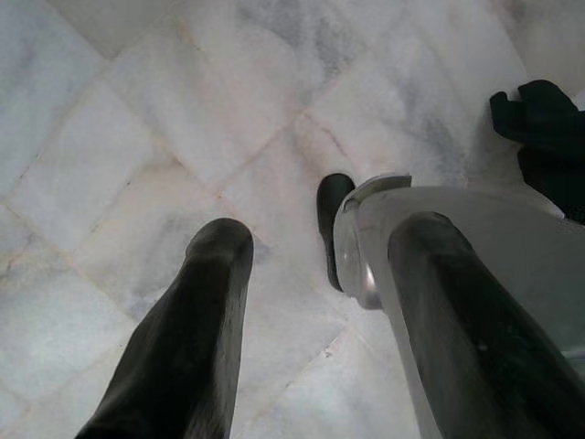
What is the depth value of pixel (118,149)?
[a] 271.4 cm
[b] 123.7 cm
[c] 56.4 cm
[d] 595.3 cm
[c] 56.4 cm

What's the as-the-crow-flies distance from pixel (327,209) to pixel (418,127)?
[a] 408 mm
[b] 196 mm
[b] 196 mm

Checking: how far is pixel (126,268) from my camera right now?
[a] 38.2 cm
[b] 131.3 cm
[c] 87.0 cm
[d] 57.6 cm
[d] 57.6 cm

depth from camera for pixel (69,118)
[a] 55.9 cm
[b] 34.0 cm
[a] 55.9 cm

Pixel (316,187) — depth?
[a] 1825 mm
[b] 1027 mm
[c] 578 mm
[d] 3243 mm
[c] 578 mm

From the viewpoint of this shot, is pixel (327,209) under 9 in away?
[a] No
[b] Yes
[a] No

